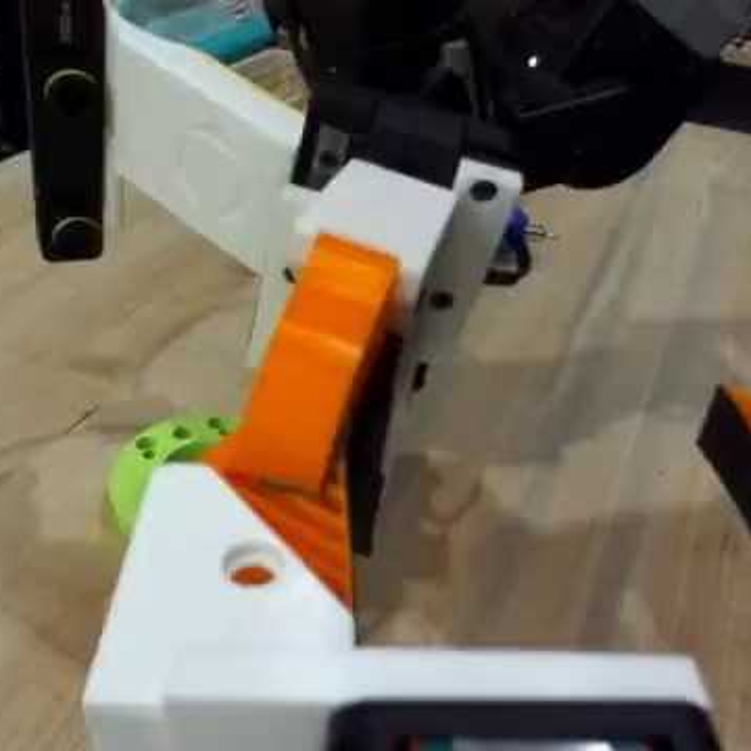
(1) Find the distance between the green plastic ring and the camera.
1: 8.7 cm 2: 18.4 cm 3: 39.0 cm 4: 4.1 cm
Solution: 3
